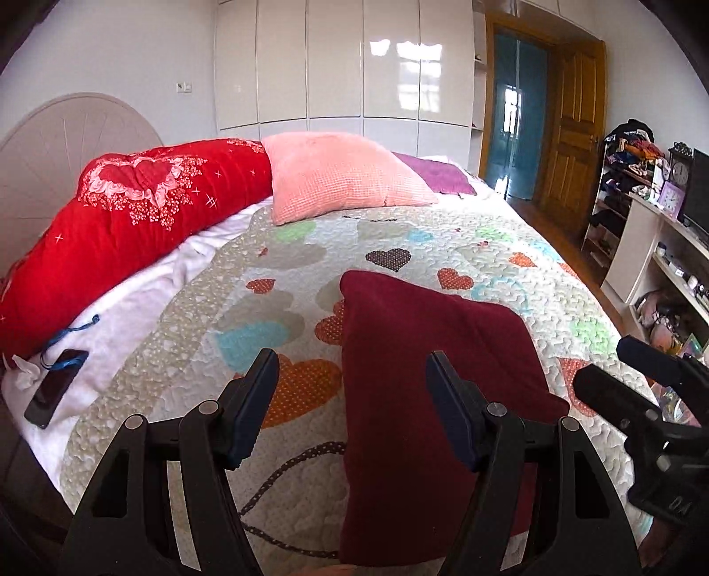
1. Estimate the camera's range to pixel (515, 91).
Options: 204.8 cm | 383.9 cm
204.8 cm
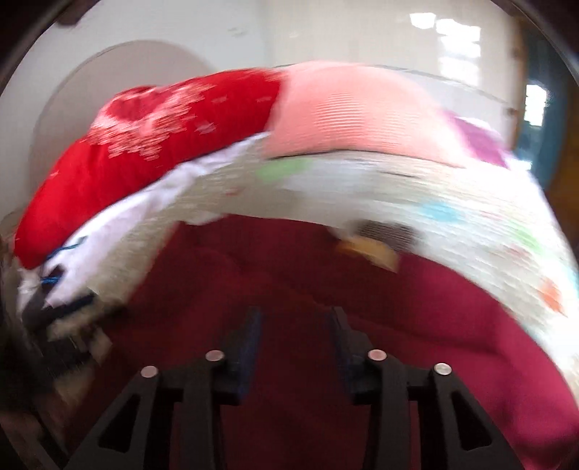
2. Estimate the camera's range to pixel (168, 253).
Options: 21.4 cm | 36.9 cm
21.4 cm
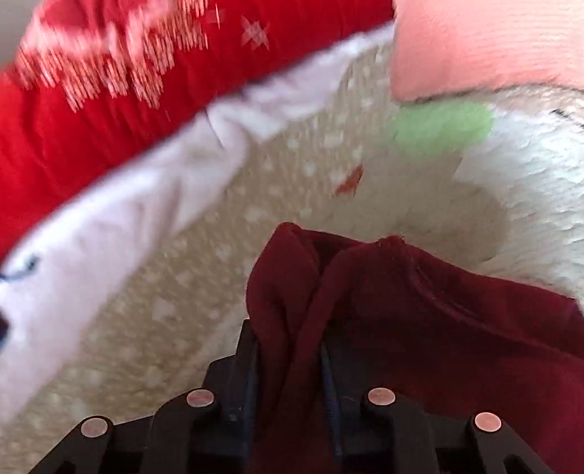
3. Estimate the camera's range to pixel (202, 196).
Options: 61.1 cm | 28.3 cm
28.3 cm
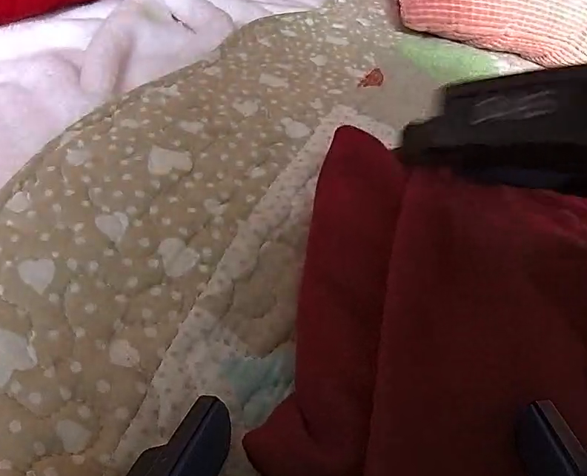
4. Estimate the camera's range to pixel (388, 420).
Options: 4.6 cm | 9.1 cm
9.1 cm
